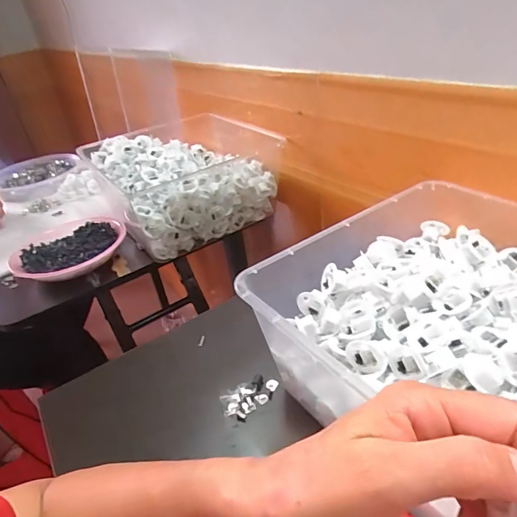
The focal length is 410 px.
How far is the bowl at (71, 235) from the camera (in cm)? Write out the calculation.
Edge pixels: (12, 274), (125, 226)
True span ≈ 21.5 cm
Span in pixels = sqrt((125 - 12)^2 + (274 - 226)^2) = 123 px
Depth = focal length * true span / span in pixels = 410 * 21.5 / 123 = 71.7 cm
